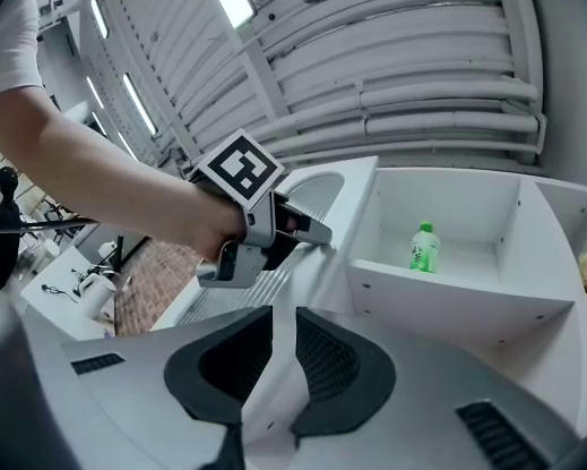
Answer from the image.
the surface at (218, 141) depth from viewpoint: 2152 mm
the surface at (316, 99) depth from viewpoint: 1193 mm
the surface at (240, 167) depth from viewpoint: 152 mm
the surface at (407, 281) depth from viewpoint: 226 mm
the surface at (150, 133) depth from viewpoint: 2069 mm
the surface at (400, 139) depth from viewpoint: 844 mm
